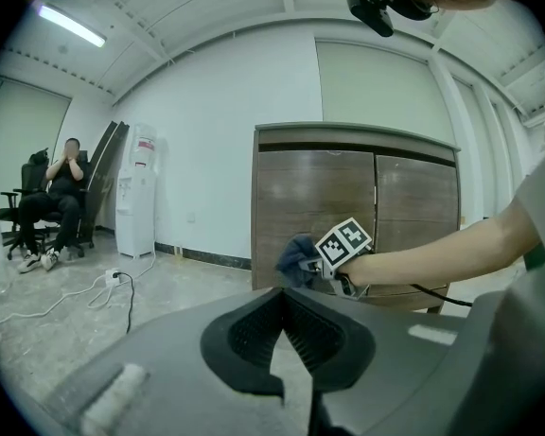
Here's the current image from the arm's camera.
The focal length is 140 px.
<question>How far is the point at pixel [315, 193] from me, looking through this camera (mm)? A rough figure will do.</question>
<answer>388 mm</answer>
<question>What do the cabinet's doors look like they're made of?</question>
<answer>They look like wood, or a wood-grain board.</answer>
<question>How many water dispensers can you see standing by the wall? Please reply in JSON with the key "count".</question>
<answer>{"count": 1}</answer>
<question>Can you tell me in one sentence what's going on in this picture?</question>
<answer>In a white-walled room, someone's arm reaches out to hold a dark blue cloth against a wooden cabinet, while another person sits in a chair off to the left.</answer>
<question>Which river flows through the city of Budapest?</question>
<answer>The Danube flows through Budapest.</answer>
